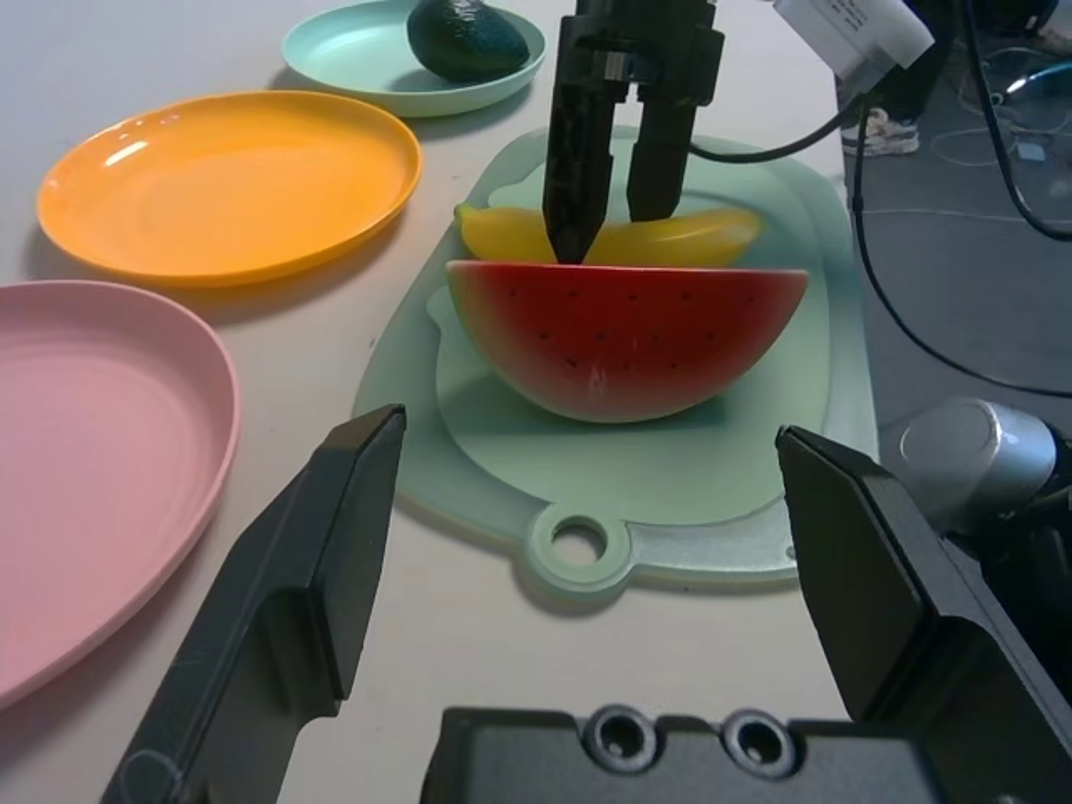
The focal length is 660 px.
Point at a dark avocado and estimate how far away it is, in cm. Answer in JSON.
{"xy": [463, 41], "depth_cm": 45.1}
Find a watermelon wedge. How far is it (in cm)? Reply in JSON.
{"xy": [597, 342], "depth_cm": 22.9}
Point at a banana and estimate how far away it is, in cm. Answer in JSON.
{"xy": [712, 238], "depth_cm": 31.9}
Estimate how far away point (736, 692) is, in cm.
18.9
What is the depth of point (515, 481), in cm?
23.4
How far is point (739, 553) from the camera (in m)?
0.215
